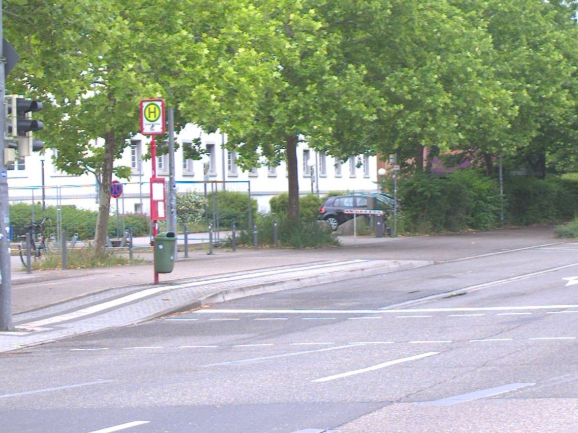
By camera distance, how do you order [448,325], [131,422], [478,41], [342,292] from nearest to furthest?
[131,422] < [448,325] < [342,292] < [478,41]

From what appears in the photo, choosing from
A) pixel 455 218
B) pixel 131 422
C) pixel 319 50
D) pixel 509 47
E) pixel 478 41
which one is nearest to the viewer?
pixel 131 422

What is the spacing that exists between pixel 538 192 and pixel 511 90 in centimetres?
2668

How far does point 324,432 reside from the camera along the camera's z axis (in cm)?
1203

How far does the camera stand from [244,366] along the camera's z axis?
17.8m

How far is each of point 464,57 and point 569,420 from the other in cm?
3981

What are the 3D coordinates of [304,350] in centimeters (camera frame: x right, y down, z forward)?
(18, 152, 1993)

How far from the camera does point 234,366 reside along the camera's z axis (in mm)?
17963

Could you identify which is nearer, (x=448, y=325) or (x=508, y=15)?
(x=448, y=325)

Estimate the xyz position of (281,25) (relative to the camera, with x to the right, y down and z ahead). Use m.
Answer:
(-0.20, -5.16, 47.29)

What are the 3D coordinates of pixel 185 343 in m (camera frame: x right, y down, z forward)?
(-1.30, 1.60, 22.00)

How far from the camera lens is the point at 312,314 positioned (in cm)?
2657

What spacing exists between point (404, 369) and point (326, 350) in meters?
3.12

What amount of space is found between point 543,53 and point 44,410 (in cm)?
5009

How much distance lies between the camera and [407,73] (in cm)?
5017

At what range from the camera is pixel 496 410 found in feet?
42.4

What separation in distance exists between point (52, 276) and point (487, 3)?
106 feet

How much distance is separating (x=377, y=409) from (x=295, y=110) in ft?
110

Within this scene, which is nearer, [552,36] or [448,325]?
[448,325]

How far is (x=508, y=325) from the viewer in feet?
74.2

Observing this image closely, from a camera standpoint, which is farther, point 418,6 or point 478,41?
point 478,41

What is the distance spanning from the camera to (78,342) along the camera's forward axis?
23.2 meters

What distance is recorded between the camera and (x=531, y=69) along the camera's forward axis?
2441 inches
